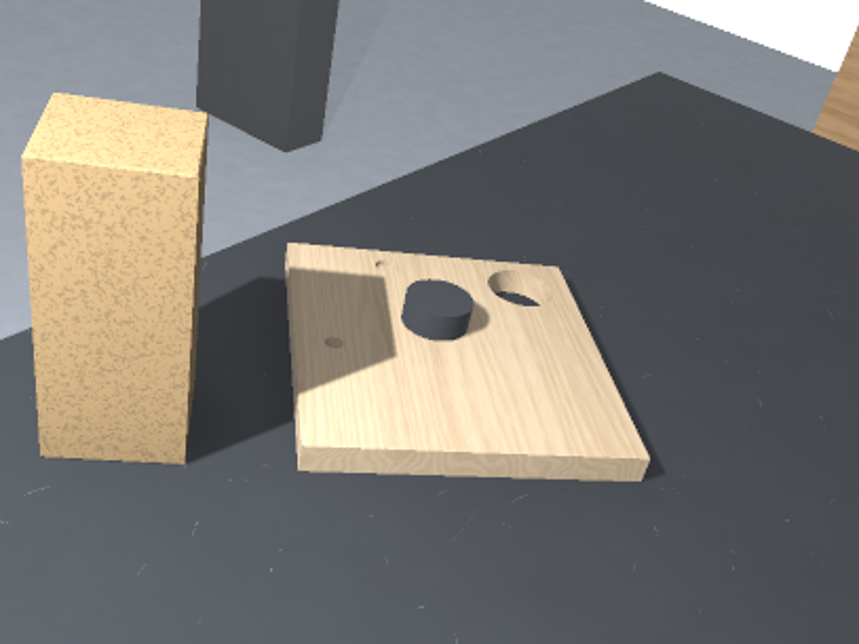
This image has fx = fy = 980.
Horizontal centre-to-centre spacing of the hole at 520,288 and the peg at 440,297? 8.7cm
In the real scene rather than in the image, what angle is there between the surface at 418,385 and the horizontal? 0 degrees
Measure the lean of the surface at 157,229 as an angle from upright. 0 degrees
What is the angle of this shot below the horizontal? 32 degrees
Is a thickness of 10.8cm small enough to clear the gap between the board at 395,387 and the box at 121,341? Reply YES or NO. NO
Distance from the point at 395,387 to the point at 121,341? 16.5cm
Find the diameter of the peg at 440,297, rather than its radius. 4.4cm
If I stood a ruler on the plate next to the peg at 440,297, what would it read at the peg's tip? 1.9cm
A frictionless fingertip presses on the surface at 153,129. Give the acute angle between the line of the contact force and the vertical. 0 degrees
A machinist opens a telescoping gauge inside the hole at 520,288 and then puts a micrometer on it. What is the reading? 4.7cm
